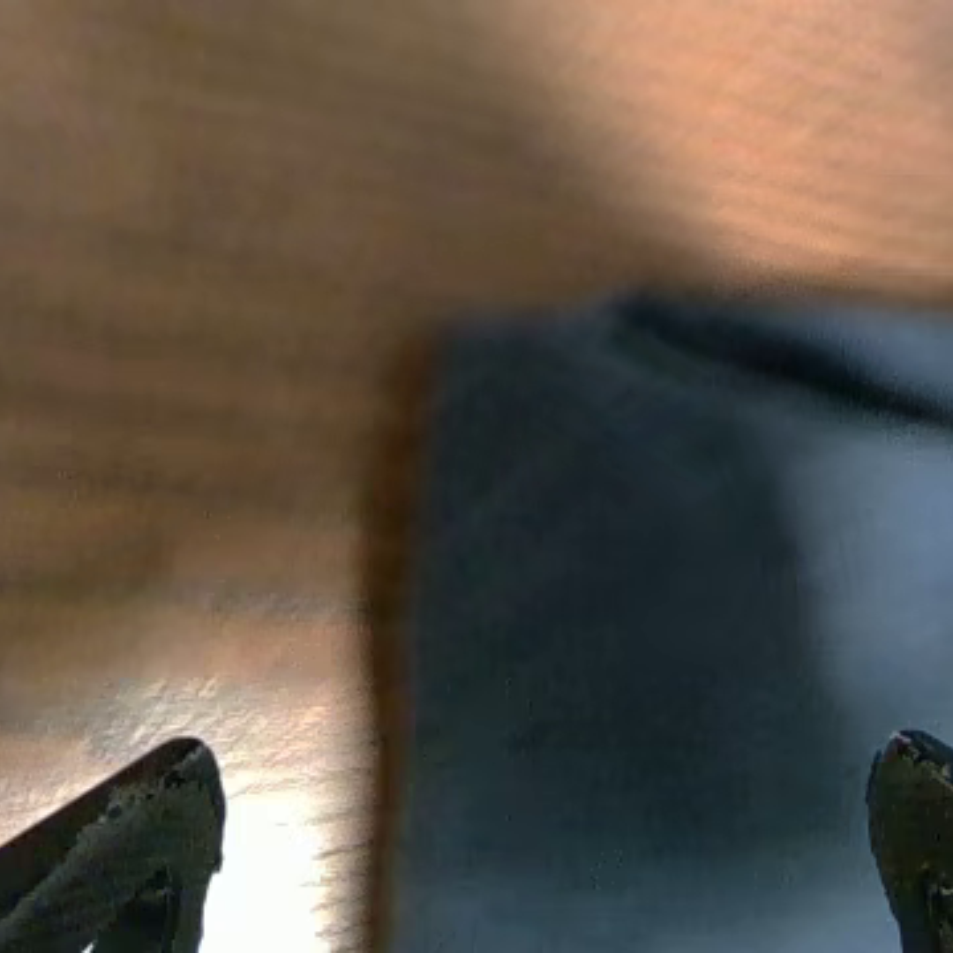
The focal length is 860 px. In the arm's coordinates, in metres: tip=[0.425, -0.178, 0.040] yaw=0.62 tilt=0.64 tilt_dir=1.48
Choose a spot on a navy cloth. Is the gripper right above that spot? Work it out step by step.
Navy cloth: pixel (816, 528)
Going straight down, the gripper lands at: (409, 688)
Error right in the image ≈ 0.084 m
Error up in the image ≈ 0.026 m
Image right, in the arm's axes = (cos(yaw), sin(yaw)) = (cos(0.62), sin(0.62)) = (0.814, 0.581)
Image up, in the arm's axes = (-sin(yaw), cos(yaw)) = (-0.581, 0.814)
Move = error right × image right + error up × image up = 0.084 × (0.814, 0.581) + 0.026 × (-0.581, 0.814) = (0.053, 0.070) m
Goal = tip + move = (0.425, -0.178) + (0.053, 0.070) = (0.478, -0.108) m
Distance to move = √(0.053² + 0.070²) = 0.088 m
Lined up (within 0.02 m)? 0.088 ≥ 0.02, so no
